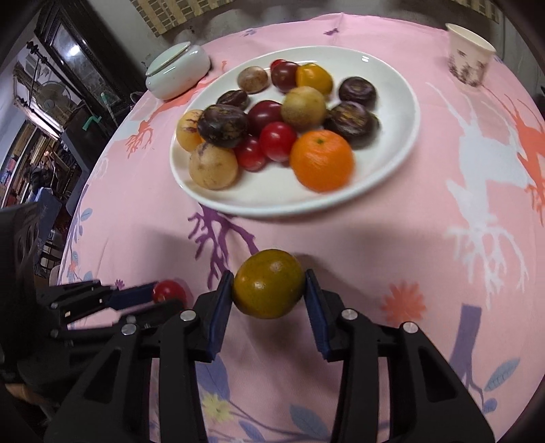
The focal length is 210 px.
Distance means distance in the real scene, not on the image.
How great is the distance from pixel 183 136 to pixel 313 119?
12.4 centimetres

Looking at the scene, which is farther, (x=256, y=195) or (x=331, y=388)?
(x=256, y=195)

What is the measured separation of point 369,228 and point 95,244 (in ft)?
1.195

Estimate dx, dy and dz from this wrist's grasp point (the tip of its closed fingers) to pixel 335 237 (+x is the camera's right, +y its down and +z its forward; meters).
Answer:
(0.046, -0.026, 0.015)

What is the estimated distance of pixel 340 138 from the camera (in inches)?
5.09

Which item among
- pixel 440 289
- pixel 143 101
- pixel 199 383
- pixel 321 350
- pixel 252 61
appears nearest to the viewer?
pixel 321 350

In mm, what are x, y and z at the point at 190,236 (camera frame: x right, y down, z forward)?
(-75, 13, 190)

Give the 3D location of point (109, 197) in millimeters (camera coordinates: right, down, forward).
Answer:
(-267, -43, 271)

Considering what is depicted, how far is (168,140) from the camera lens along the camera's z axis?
0.263m

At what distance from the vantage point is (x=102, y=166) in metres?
0.322

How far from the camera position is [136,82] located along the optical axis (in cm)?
92.0

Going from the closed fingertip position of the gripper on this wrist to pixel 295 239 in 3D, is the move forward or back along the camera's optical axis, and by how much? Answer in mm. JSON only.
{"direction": "forward", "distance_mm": 25}

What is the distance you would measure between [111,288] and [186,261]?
78 millimetres

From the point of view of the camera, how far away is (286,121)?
146 mm

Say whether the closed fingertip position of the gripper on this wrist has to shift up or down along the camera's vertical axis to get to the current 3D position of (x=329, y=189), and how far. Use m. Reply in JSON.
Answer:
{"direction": "up", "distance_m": 0.059}

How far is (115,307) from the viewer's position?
130 mm

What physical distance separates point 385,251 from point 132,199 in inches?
11.79

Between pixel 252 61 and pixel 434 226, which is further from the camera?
pixel 252 61

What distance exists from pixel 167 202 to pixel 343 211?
0.608 feet

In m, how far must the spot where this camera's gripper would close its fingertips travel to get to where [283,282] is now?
0.030

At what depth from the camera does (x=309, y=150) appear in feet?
0.422

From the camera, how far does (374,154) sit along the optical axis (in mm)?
147

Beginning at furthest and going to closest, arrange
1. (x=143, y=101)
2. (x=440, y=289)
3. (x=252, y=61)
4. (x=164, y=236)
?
(x=143, y=101) → (x=252, y=61) → (x=164, y=236) → (x=440, y=289)

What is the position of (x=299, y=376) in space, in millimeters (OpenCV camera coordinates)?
(20, 106, 116)

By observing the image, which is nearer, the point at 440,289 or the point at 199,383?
the point at 440,289

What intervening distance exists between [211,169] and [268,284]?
3.83 inches

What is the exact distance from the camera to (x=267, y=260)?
0.349ft
